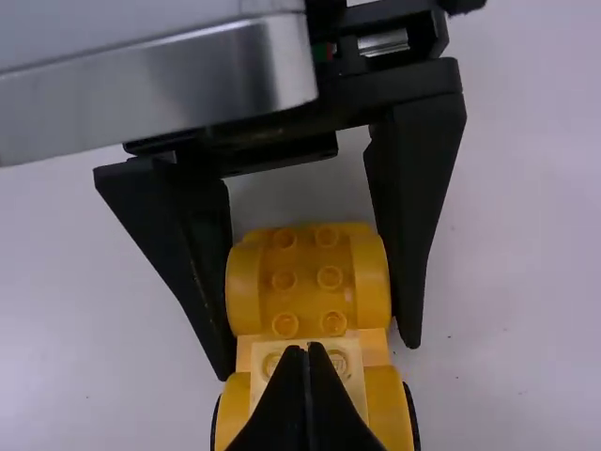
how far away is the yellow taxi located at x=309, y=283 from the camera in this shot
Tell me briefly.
It's about 111 mm away.
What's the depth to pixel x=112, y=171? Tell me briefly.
Depth: 96 mm.
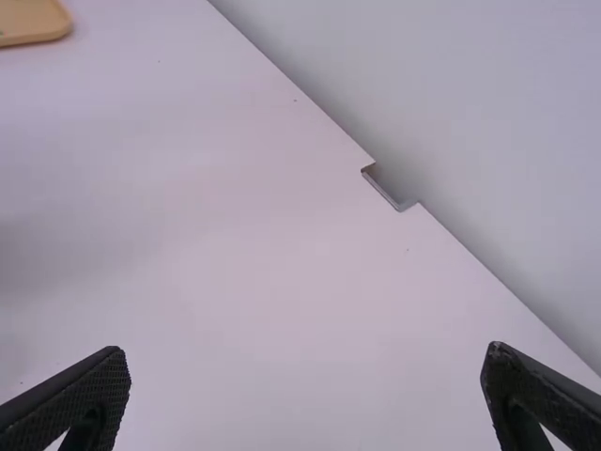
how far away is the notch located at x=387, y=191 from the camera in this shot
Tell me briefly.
Approximately 415 mm.
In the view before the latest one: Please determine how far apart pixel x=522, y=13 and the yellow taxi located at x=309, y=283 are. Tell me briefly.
roughly 211 mm
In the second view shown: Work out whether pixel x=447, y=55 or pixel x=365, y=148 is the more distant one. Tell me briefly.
It would be pixel x=365, y=148.
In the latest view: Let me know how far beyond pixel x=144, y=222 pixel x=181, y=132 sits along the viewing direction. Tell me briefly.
Something like 69 mm.
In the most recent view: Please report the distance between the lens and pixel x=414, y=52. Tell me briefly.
Looks like 352 mm.
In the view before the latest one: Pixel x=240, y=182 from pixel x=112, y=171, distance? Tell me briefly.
Straight line: 85 mm.
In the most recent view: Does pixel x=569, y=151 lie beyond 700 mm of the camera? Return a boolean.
false
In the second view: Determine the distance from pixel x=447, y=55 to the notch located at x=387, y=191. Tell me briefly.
My estimate is 147 mm.
